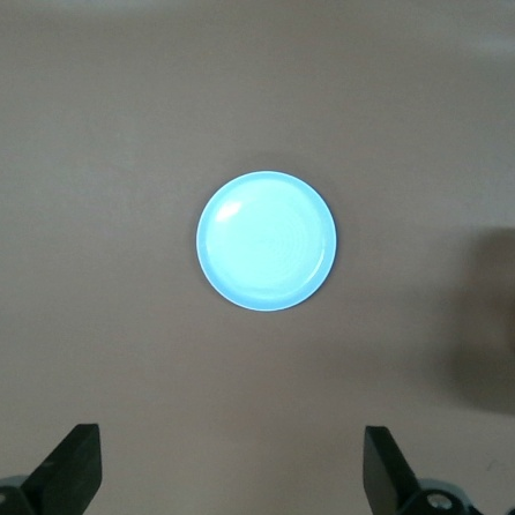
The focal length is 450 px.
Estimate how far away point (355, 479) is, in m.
0.648
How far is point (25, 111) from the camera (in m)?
0.610
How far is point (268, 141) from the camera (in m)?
0.602
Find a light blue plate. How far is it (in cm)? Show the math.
Location: (265, 230)
Edges: (196, 240), (335, 240)
Size in pixels = 335 − 196 = 139 px
True size ≈ 18.6 cm
Distance from the camera = focal length × true size ÷ size in pixels = 450 × 18.6 ÷ 139 = 60.2 cm
